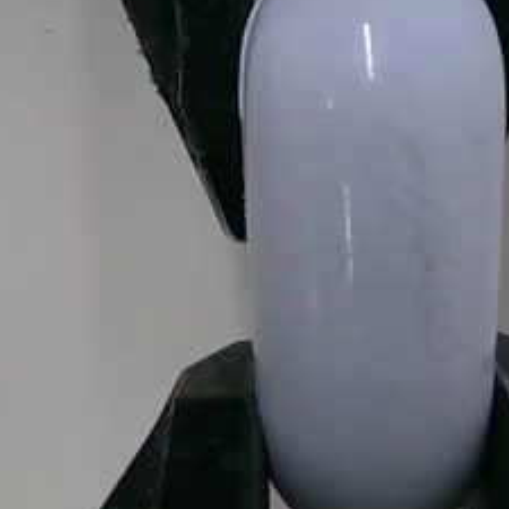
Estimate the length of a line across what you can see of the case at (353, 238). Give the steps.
Real size ≈ 2.1 cm
Edge pixels: (247, 238), (501, 238)
Size in the image = 501 - 247 = 254 px
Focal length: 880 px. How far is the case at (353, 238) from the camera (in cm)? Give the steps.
Distance = focal length × real size / size in the image = 880 × 2.1 / 254 = 7.3 cm
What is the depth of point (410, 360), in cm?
6.9
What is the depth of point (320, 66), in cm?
6.7
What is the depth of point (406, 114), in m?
0.066
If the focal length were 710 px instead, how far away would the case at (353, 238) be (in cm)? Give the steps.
Distance = focal length × real size / size in the image = 710 × 2.1 / 254 = 5.9 cm
